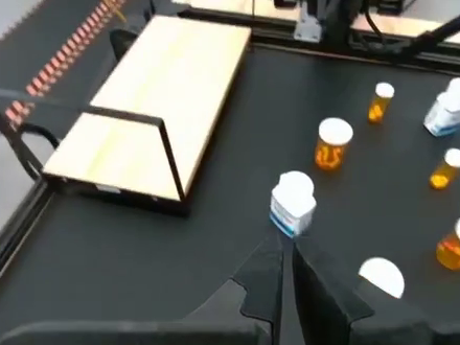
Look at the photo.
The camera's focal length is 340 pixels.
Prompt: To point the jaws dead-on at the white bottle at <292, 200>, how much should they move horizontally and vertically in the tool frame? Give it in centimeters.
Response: Right 3.1 centimeters, down 8.6 centimeters.

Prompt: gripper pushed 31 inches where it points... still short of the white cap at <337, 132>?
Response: No.

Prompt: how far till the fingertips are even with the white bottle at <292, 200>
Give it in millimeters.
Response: 265 millimeters.

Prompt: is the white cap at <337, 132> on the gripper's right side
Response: Yes.

